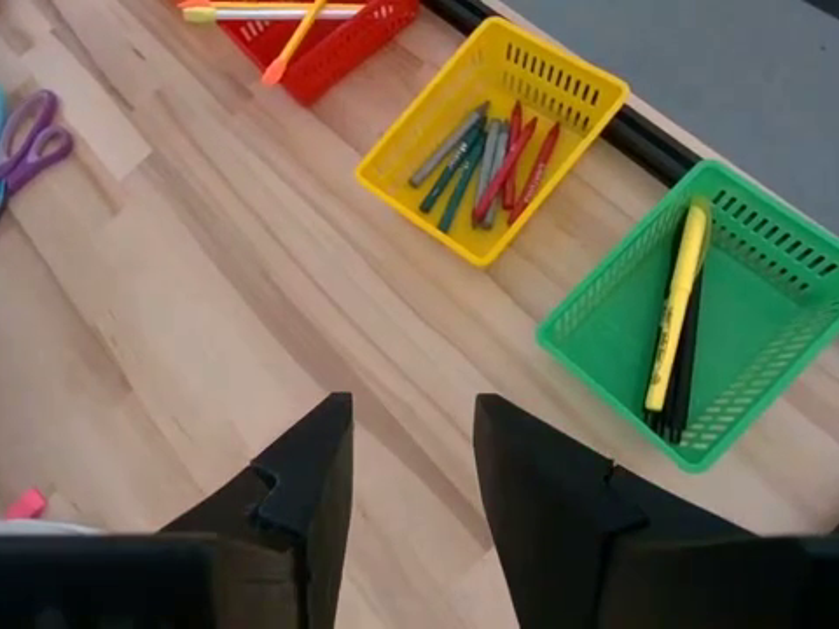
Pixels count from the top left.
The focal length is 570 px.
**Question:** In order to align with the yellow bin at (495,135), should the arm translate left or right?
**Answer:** right

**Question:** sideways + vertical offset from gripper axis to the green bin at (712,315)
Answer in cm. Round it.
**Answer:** 21 centimeters to the right, 7 centimeters down

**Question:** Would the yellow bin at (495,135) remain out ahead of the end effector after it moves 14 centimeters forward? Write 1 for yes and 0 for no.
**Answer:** 1

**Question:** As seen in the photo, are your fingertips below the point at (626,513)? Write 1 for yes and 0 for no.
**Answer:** 0

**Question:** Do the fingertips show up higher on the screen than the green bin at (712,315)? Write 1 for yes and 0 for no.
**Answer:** 0

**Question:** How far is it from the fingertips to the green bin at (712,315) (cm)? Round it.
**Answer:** 33 centimeters

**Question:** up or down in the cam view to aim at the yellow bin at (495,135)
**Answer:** up

